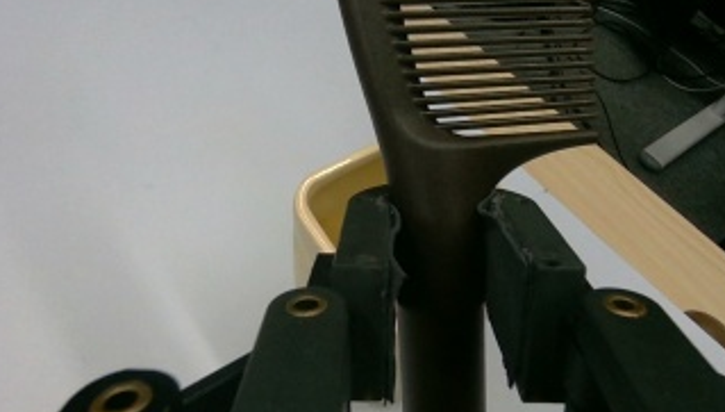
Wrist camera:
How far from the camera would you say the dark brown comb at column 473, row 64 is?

10 centimeters

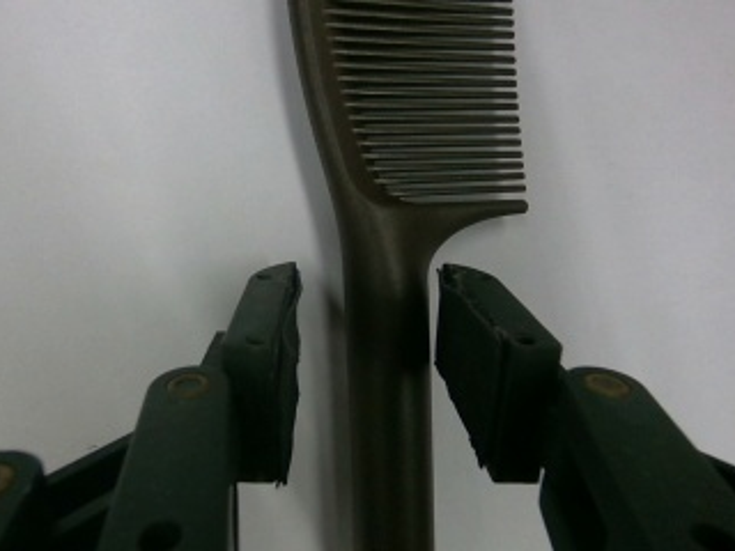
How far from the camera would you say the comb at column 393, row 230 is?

9 centimeters

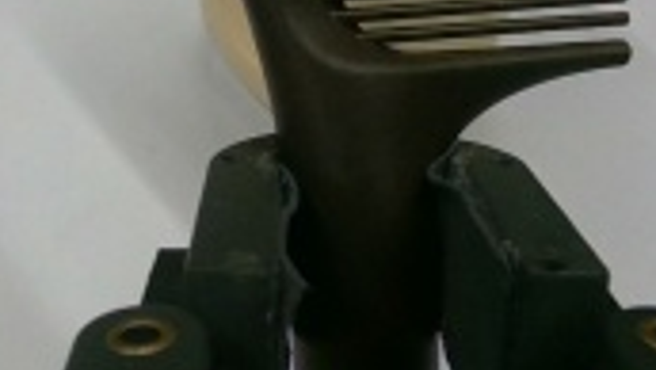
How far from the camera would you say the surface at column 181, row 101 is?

28 centimeters

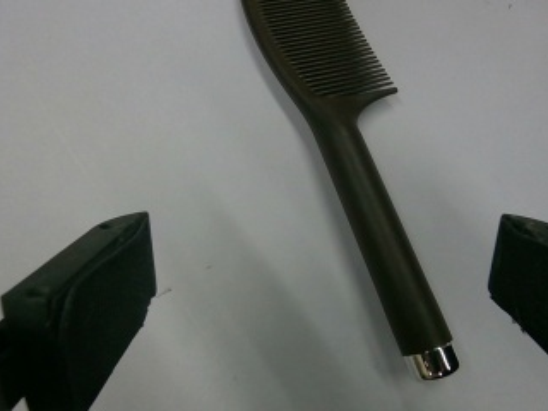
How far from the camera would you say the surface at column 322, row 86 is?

16 centimeters

